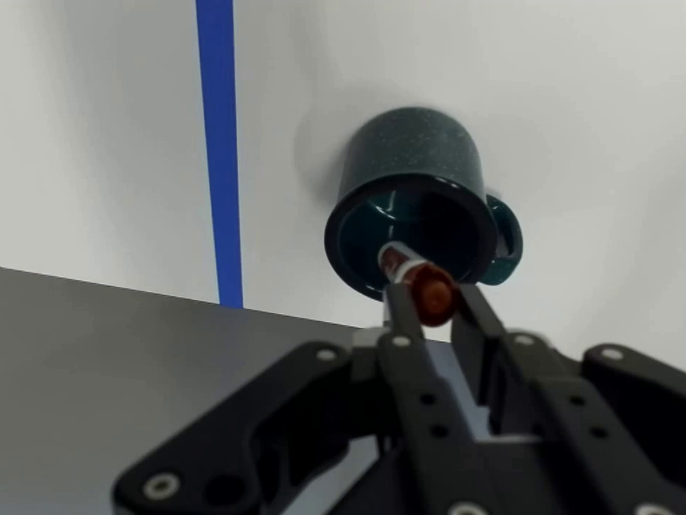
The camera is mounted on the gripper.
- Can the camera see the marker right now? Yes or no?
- Yes
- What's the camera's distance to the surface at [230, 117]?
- It's 36.7 centimeters away.
